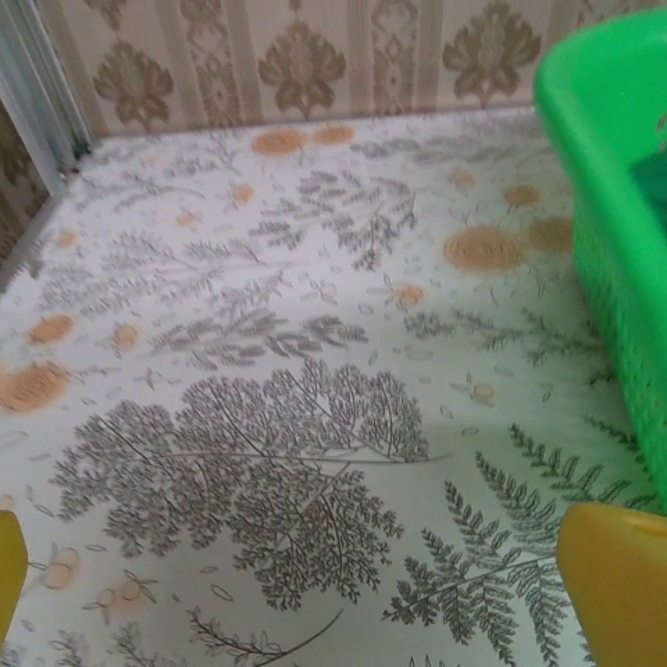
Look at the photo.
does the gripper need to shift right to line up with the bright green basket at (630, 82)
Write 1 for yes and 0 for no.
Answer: 1
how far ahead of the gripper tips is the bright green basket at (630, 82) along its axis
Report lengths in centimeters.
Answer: The bright green basket at (630, 82) is 18cm ahead.
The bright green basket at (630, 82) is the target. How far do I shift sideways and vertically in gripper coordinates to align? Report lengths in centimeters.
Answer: You'd move 15cm right and 7cm up.
